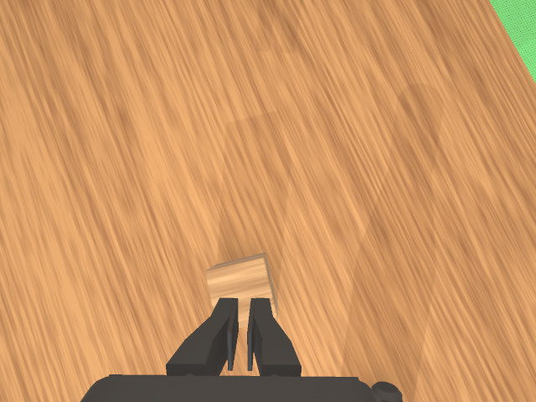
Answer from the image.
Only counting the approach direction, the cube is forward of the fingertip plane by 0.04 m.
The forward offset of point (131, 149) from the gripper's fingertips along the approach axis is 0.12 m.
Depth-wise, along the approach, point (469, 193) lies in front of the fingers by 0.10 m.
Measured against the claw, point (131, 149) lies left.
